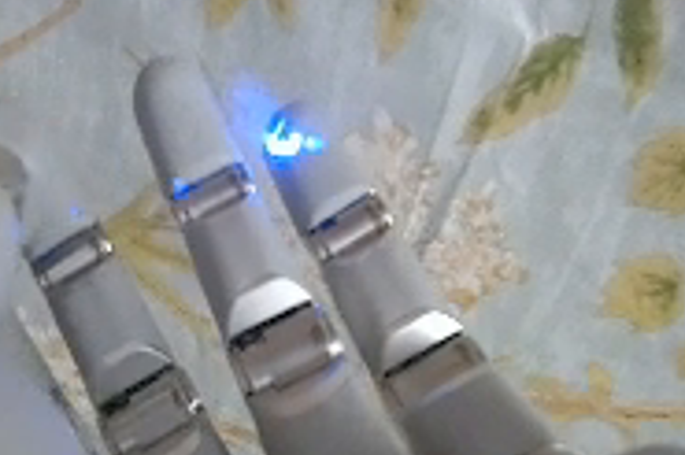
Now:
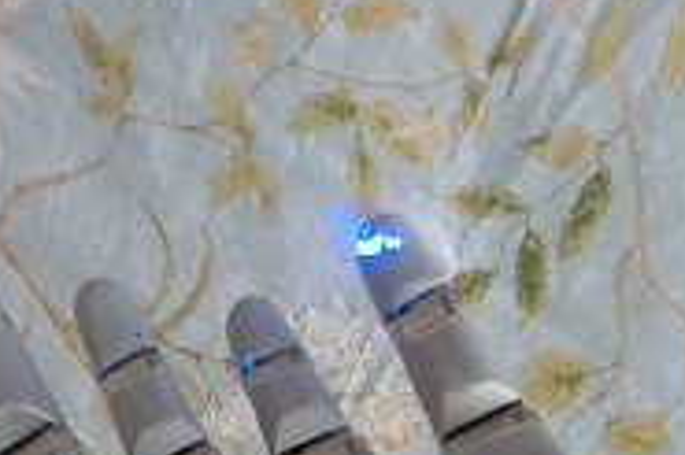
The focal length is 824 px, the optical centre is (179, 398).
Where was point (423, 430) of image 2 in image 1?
[507, 275]
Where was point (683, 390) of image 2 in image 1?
out of view
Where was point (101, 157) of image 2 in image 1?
out of view
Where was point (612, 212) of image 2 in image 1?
out of view
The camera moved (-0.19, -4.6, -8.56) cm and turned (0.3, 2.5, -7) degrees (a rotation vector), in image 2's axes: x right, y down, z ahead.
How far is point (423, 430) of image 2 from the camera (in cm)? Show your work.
Same point in image 1: (507, 275)
Lens distortion: small, but non-square pixels can throw off triangulation
Depth ≈ 44.6 cm
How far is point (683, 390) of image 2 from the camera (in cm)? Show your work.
Same point in image 1: out of view, so can't triangulate
Depth ≈ 37.6 cm
